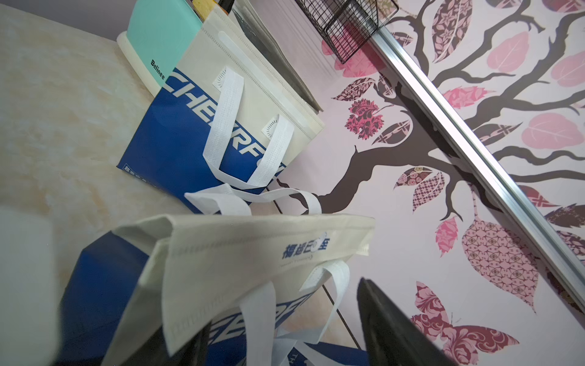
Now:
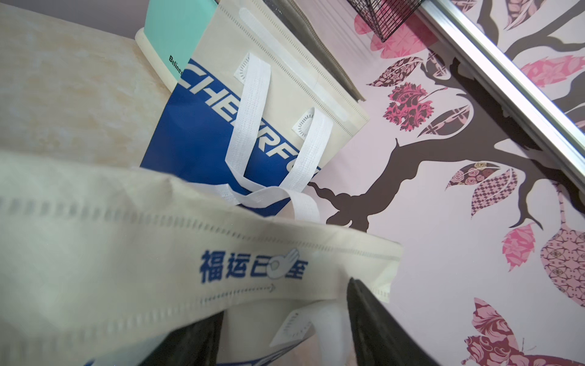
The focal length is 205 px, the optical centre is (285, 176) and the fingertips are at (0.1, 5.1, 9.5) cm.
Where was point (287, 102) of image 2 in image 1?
[257, 109]
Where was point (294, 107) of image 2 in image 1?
[263, 113]
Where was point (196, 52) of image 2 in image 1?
[180, 63]
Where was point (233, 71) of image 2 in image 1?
[212, 80]
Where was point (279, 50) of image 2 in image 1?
[251, 66]
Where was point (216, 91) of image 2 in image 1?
[196, 95]
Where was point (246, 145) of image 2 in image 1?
[221, 143]
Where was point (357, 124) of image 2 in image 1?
[315, 130]
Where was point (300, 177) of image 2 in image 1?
[267, 171]
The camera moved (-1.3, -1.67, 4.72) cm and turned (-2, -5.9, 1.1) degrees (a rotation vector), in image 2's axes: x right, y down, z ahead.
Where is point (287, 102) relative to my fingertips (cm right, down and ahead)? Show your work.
Match in image 1: (257, 109)
Lens distortion: small
Without the rotation = (257, 109) rotated by (2, 5.9, -1.1) degrees = (277, 102)
Parallax in x = 277 − 287 = -10 px
Pixels from centre = 277 − 285 = -8 px
Depth = (focal length × move right − pixels from centre × move ahead) / parallax = (205 × (-1.3) − (-8) × 4.72) / (-10) = (-266.5 − (-37.76)) / (-10) = -228.74 / (-10) = 22.9 cm
Right of the camera ≈ 0.3 cm
Down from the camera ≈ -7.6 cm
Offset = (right, down, depth) − fingertips = (0.3, -7.6, 22.9) − (0.1, 5.1, 9.5) = (0.2, -12.7, 13.4) cm
Is that point where the fingertips would close? no
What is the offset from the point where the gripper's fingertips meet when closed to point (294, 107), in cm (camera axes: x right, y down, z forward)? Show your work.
Match in image 1: (263, 113)
Lens distortion: small
Without the rotation = (263, 113) rotated by (2, 5.9, -1.1) degrees = (283, 106)
Parallax in x = 283 − 294 = -11 px
Pixels from centre = 283 − 285 = -2 px
Depth = (focal length × move right − pixels from centre × move ahead) / parallax = (205 × (-1.3) − (-2) × 4.72) / (-11) = (-266.5 − (-9.44)) / (-11) = -257.06 / (-11) = 23.4 cm
Right of the camera ≈ 1.0 cm
Down from the camera ≈ -7.2 cm
Offset = (right, down, depth) − fingertips = (1.0, -7.2, 23.4) − (0.1, 5.1, 9.5) = (0.9, -12.3, 13.9) cm
Is that point where the fingertips would close? no
